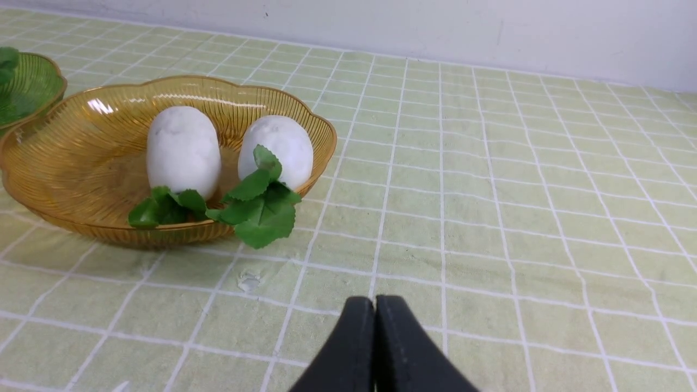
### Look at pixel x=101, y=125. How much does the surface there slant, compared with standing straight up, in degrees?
36

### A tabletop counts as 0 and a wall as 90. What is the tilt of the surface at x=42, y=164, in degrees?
47

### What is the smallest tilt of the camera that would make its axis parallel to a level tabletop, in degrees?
34

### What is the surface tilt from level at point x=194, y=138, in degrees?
16

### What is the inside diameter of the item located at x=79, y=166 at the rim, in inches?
9

